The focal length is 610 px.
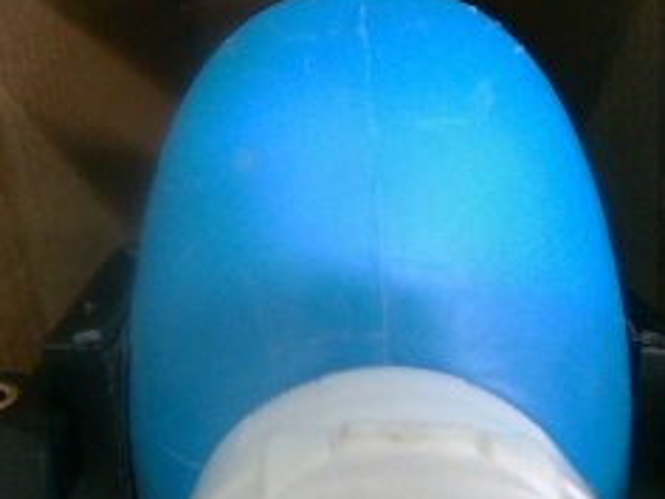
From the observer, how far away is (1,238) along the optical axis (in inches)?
3.13

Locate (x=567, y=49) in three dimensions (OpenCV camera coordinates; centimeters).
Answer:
(4.4, -3.8, 11.8)

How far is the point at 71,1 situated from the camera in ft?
0.366

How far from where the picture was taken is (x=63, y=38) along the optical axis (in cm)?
10.6

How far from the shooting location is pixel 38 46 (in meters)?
0.096

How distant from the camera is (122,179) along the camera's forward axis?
0.124m

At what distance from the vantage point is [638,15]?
0.297 ft

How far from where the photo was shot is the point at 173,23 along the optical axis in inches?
7.09

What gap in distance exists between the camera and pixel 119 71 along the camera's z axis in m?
0.131

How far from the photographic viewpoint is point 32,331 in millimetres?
75
